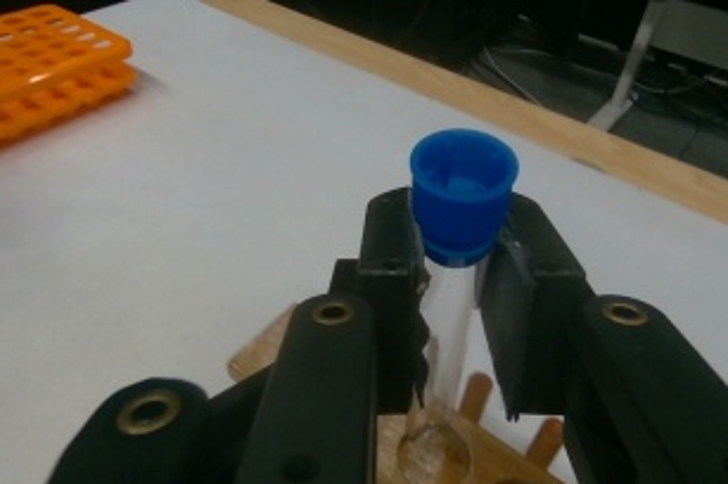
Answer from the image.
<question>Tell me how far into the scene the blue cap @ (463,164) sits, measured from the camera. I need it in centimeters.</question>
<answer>7.2 centimeters</answer>
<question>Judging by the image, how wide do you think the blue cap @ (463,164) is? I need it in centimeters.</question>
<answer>1.3 centimeters</answer>
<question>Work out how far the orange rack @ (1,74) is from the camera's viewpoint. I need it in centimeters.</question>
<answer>38.2 centimeters</answer>
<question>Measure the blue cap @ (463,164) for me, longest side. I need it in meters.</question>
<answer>0.020 meters</answer>
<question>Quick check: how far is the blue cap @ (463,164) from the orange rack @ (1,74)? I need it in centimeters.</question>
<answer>44.4 centimeters</answer>
